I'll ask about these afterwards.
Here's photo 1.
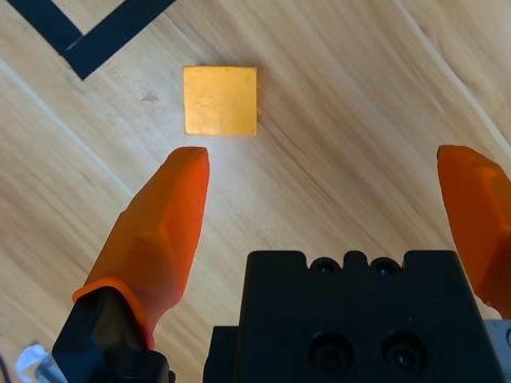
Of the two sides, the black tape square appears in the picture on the left.
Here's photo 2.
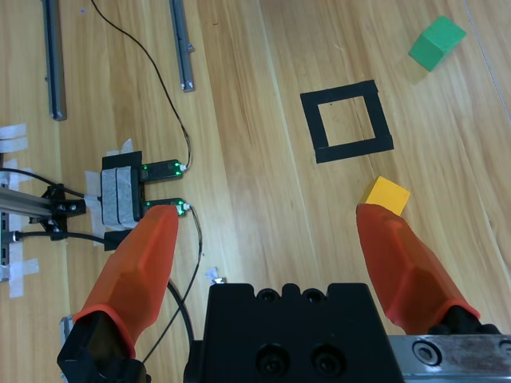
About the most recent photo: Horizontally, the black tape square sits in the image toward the right.
